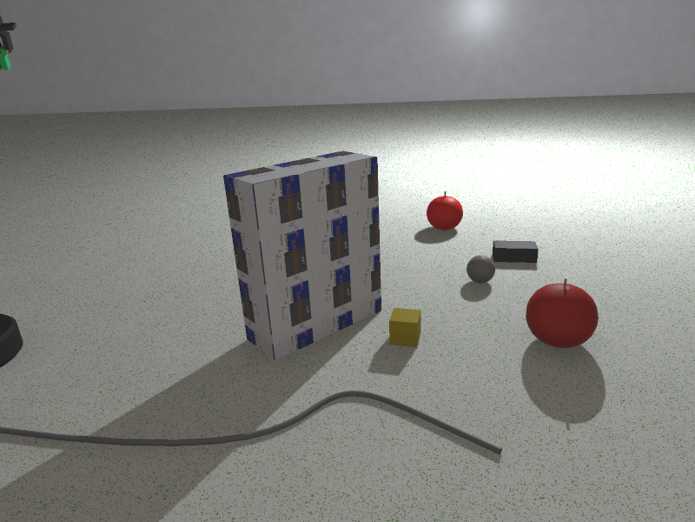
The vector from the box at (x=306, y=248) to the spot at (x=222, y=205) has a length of 0.67 metres.
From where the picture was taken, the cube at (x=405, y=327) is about 0.58 metres away.
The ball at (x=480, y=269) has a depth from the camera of 0.71 metres.
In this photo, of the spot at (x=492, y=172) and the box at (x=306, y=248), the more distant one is the spot at (x=492, y=172).
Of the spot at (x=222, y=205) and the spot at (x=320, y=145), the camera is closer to the spot at (x=222, y=205).
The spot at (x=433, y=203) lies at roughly 0.93 metres from the camera.
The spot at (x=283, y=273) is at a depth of 0.55 metres.
